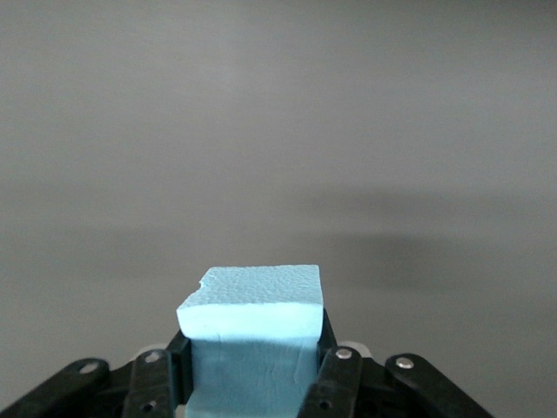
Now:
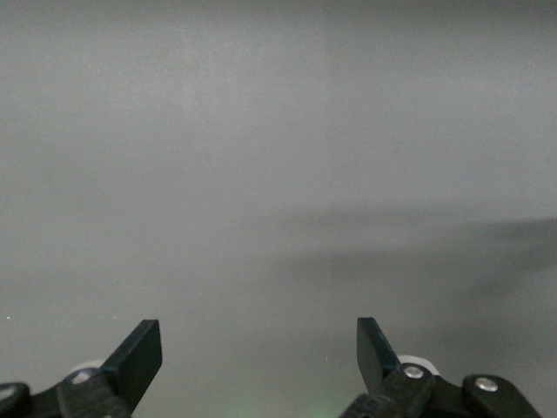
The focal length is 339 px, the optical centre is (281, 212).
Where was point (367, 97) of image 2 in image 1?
[283, 94]
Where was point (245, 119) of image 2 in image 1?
[130, 110]
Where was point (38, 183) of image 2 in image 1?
out of view
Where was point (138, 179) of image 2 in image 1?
[4, 173]
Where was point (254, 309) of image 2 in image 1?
[143, 337]
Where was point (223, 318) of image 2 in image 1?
[107, 342]
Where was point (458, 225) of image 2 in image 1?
[394, 265]
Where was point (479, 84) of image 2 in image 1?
[433, 89]
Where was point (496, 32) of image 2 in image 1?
[459, 20]
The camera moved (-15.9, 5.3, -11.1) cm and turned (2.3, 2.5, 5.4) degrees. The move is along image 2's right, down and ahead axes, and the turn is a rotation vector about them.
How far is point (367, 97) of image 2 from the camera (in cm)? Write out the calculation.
In image 1: (283, 94)
Lens distortion: small
Without the rotation = (283, 94) rotated by (-2.3, -2.5, -5.4) degrees = (258, 110)
Shift in x = 258 − 367 = -109 px
Pixels from centre = 258 − 281 = -23 px
Depth = (focal length × move right − pixels from centre × move ahead) ÷ shift = (339 × (-15.9) − (-23) × (-11.1)) ÷ (-109) = (-5390.1 − 255.3) ÷ (-109) = -5645.4 ÷ (-109) = 51.8 cm
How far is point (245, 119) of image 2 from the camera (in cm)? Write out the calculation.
In image 1: (130, 110)
Lens distortion: small
Without the rotation = (130, 110) rotated by (-2.3, -2.5, -5.4) degrees = (105, 138)
Shift in x = 105 − 245 = -140 px
Pixels from centre = 105 − 281 = -176 px
Depth = (focal length × move right − pixels from centre × move ahead) ÷ shift = (339 × (-15.9) − (-176) × (-11.1)) ÷ (-140) = (-5390.1 − 1953.6) ÷ (-140) = -7343.7 ÷ (-140) = 52.5 cm
